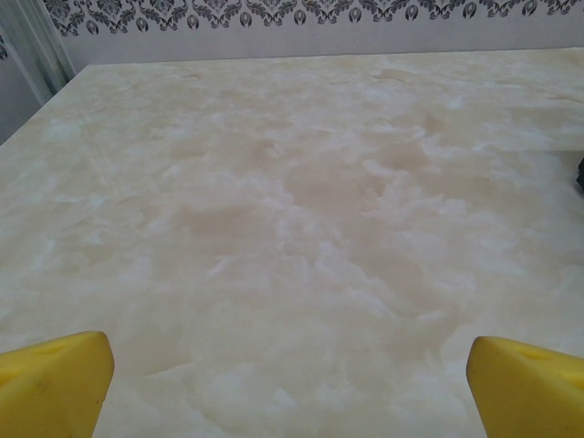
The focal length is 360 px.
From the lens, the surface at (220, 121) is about 33 cm away.
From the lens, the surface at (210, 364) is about 17 cm away.
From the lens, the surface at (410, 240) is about 22 cm away.
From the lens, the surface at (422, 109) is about 32 cm away.
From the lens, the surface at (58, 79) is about 44 cm away.
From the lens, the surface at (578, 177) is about 23 cm away.
